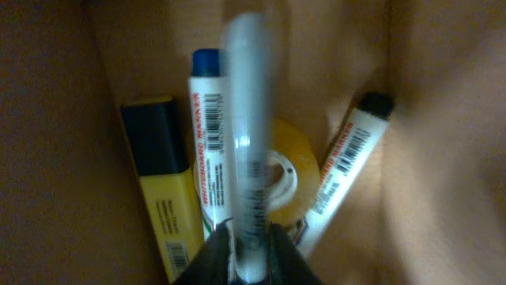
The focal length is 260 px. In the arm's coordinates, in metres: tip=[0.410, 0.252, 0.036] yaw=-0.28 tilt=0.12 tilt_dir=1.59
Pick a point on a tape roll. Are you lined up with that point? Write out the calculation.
Tape roll: pixel (292, 189)
Where the gripper would land: (250, 235)
Offset right in the picture ≈ 0.018 m
Offset up in the picture ≈ 0.005 m
Picture right, in the arm's axes = (cos(yaw), sin(yaw)) = (cos(-0.28), sin(-0.28)) = (0.961, -0.276)
Picture up, in the arm's axes = (-sin(yaw), cos(yaw)) = (0.276, 0.961)
Move = offset right · picture right + offset up · picture up = 0.018 · (0.961, -0.276) + 0.005 · (0.276, 0.961) = (0.019, 0.000) m
New position = tip + move = (0.410, 0.252) + (0.019, 0.000) = (0.429, 0.252) m
Distance to move = √(0.019² + 0.000²) = 0.019 m
Lined up (within 0.02 m)? 0.019 < 0.02, so yes
